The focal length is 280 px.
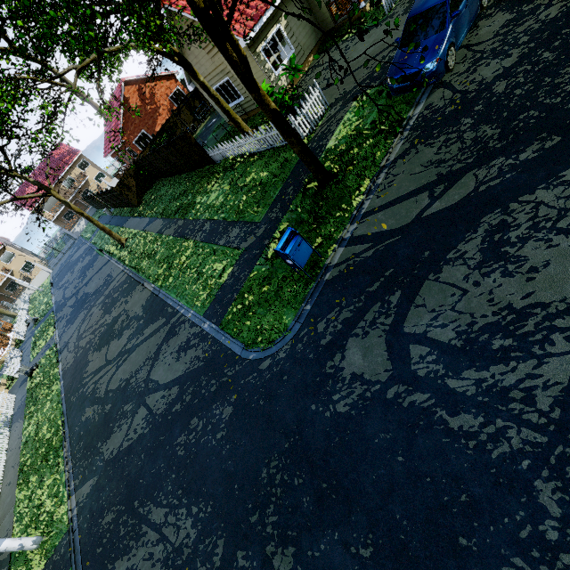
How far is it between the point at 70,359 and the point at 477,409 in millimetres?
19727

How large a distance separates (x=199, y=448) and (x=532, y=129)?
1011 cm

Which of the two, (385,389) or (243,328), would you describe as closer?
(385,389)

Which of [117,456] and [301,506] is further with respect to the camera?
[117,456]

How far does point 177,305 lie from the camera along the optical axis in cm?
1160

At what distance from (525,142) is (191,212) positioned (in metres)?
14.5

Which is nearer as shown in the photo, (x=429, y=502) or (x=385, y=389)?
(x=429, y=502)

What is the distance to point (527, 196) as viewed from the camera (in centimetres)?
514

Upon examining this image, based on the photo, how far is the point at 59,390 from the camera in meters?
14.9

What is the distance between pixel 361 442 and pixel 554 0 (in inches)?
456

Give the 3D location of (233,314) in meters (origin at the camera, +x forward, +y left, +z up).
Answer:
(8.78, 1.58, -0.92)

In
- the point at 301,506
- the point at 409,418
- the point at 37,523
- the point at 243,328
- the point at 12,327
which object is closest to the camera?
the point at 409,418

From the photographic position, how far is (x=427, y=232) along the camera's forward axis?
6059 millimetres

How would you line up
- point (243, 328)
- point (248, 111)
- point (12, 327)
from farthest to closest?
point (12, 327) > point (248, 111) > point (243, 328)

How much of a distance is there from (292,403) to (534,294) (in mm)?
4621

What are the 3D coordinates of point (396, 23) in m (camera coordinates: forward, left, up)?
(3.19, -1.25, 2.92)

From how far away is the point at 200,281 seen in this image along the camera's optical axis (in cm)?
1119

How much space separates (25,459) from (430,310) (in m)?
17.7

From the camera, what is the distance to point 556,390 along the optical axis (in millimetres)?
3668

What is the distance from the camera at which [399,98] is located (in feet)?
30.1

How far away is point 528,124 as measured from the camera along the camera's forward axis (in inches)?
232

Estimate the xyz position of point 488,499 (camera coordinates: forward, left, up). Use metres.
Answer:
(3.55, -2.53, -2.67)

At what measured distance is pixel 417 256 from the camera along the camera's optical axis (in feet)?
19.4
